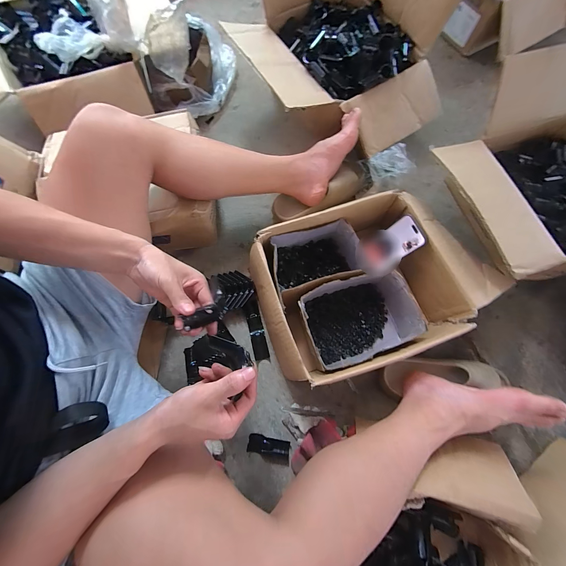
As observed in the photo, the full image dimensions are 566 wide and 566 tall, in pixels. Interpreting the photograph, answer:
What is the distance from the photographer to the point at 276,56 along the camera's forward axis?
23.71 inches

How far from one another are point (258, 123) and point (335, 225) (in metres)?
0.441

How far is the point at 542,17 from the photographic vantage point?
754mm

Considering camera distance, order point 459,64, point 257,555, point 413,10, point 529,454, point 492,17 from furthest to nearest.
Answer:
point 459,64
point 492,17
point 413,10
point 529,454
point 257,555

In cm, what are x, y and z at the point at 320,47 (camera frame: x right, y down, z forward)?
(8.8, -54.6, 59.7)

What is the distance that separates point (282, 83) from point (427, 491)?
80.6cm

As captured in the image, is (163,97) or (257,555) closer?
(257,555)

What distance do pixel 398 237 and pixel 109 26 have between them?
2.663ft

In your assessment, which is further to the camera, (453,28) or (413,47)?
(453,28)

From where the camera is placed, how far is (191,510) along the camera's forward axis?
0.296m

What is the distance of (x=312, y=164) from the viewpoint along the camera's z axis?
56.8 centimetres

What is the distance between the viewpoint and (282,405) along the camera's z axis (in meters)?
0.532

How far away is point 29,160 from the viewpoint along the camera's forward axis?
522mm

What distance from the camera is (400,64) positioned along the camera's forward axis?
600mm

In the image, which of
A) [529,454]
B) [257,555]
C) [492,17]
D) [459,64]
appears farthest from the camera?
[459,64]

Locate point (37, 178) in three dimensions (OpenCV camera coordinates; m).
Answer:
(-0.501, -0.213, 0.525)

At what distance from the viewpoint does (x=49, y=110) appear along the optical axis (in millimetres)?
626

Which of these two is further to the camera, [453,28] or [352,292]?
[453,28]

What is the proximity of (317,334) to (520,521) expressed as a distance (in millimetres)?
393

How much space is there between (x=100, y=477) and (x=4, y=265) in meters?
0.369

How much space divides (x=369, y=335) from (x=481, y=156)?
0.437 meters

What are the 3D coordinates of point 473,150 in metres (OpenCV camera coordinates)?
(0.401, -0.279, 0.542)

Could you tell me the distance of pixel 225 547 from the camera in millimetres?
275
